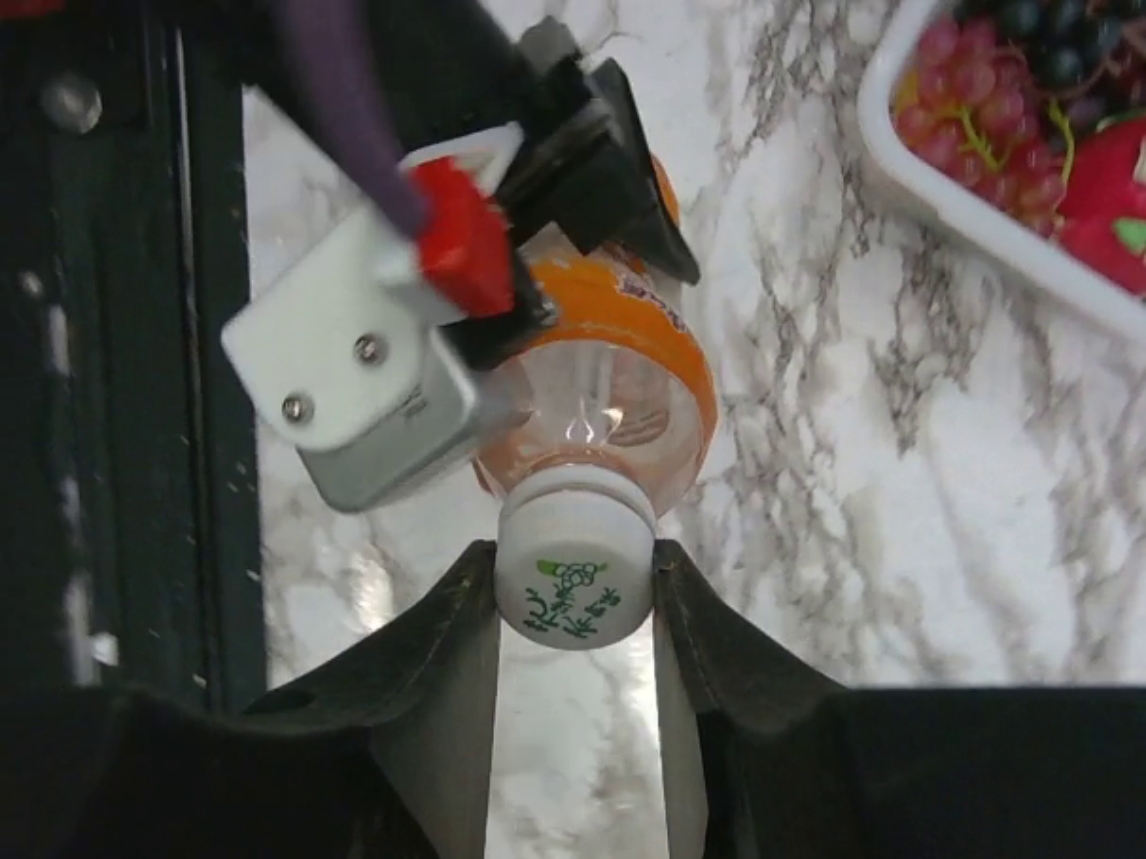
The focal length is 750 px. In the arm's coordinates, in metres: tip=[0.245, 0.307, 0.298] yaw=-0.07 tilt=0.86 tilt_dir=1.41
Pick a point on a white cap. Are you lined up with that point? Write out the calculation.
White cap: pixel (577, 525)
Spot straight below the gripper: (579, 556)
Error right in the image: about -0.002 m
Error up in the image: about 0.008 m
Image right, in the arm's axes = (cos(yaw), sin(yaw)) = (cos(-0.07), sin(-0.07)) = (0.998, -0.070)
Image up, in the arm's axes = (-sin(yaw), cos(yaw)) = (0.070, 0.998)
Move = error right * image right + error up * image up = -0.002 * (0.998, -0.070) + 0.008 * (0.070, 0.998) = (-0.001, 0.008) m
Goal = tip + move = (0.245, 0.307) + (-0.001, 0.008) = (0.244, 0.315) m
Distance to move = sqrt((-0.001)^2 + 0.008^2) = 0.008 m
Lined up (within 0.02 m)? 0.008 < 0.02, so yes
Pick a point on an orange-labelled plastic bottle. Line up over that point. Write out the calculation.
Orange-labelled plastic bottle: pixel (607, 445)
Spot straight below the gripper: (579, 556)
Error right in the image: about 0.007 m
Error up in the image: about 0.022 m
Image right, in the arm's axes = (cos(yaw), sin(yaw)) = (cos(-0.07), sin(-0.07)) = (0.998, -0.070)
Image up, in the arm's axes = (-sin(yaw), cos(yaw)) = (0.070, 0.998)
Move = error right * image right + error up * image up = 0.007 * (0.998, -0.070) + 0.022 * (0.070, 0.998) = (0.009, 0.021) m
Goal = tip + move = (0.245, 0.307) + (0.009, 0.021) = (0.254, 0.328) m
Distance to move = sqrt(0.009^2 + 0.021^2) = 0.023 m
Lined up to begin with (within 0.02 m)? 0.023 >= 0.02, so no
